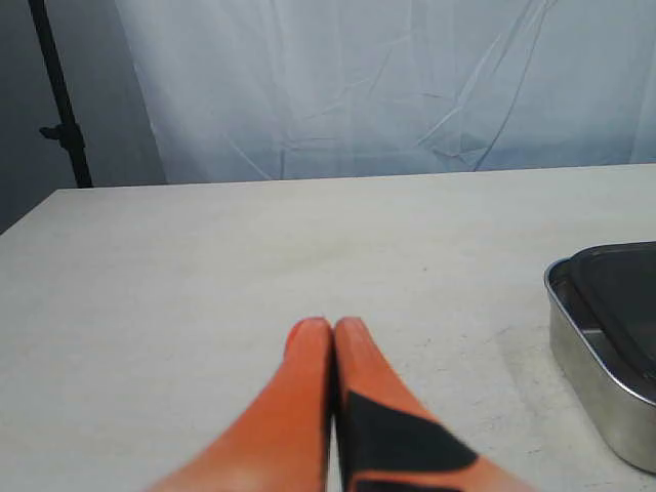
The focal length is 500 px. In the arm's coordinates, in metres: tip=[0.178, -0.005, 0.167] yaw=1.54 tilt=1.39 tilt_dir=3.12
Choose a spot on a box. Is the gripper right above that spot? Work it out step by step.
Box: pixel (600, 390)
Spot straight below the gripper: below the image
Gap right in the image: about 0.154 m
Gap up in the image: about 0.118 m
Image right, in the arm's axes = (cos(yaw), sin(yaw)) = (cos(1.54), sin(1.54)) = (0.031, 1.000)
Image up, in the arm's axes = (-sin(yaw), cos(yaw)) = (-1.000, 0.031)
Move = gap right * image right + gap up * image up = 0.154 * (0.031, 1.000) + 0.118 * (-1.000, 0.031) = (-0.113, 0.158) m
Target = tip + move = (0.178, -0.005) + (-0.113, 0.158) = (0.065, 0.153) m
Length of the move = sqrt((-0.113)^2 + 0.158^2) = 0.194 m
Lined up (within 0.02 m)? 0.194 >= 0.02, so no
